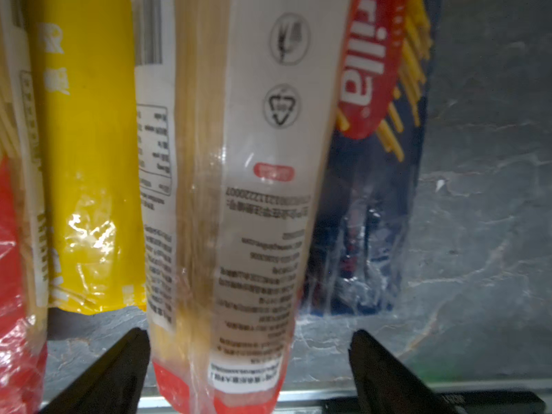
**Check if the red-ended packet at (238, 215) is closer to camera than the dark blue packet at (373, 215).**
Yes

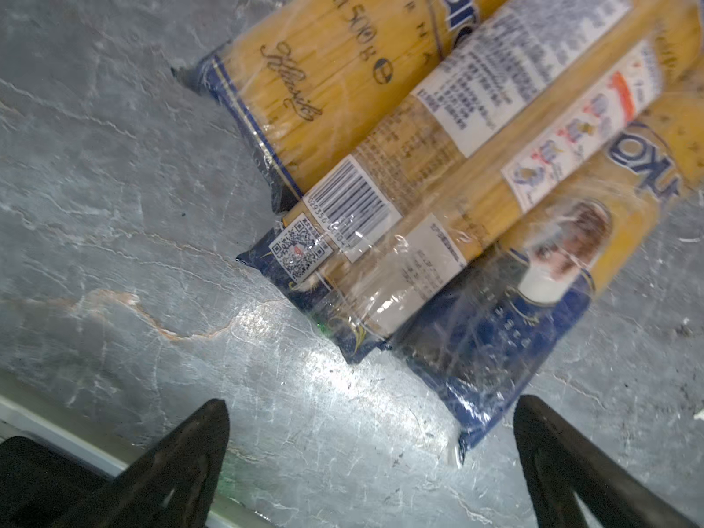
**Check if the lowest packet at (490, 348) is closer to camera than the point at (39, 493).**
Yes

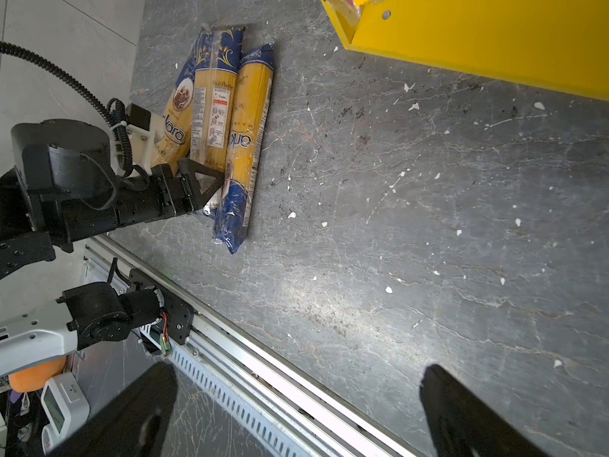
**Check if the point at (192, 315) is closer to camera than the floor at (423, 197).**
No

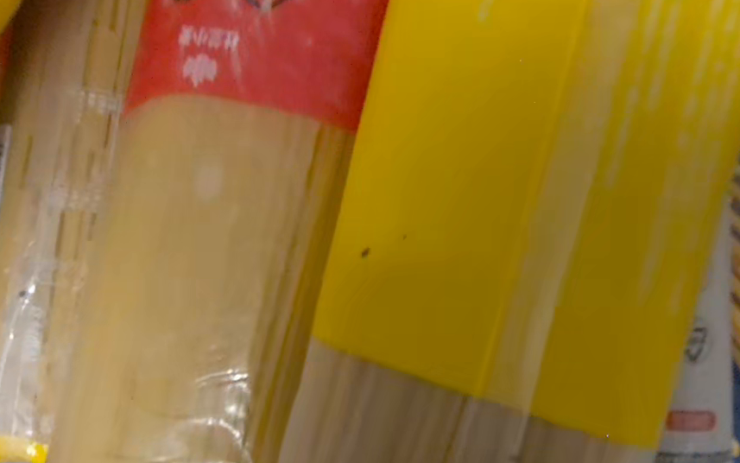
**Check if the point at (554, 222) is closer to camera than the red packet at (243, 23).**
Yes

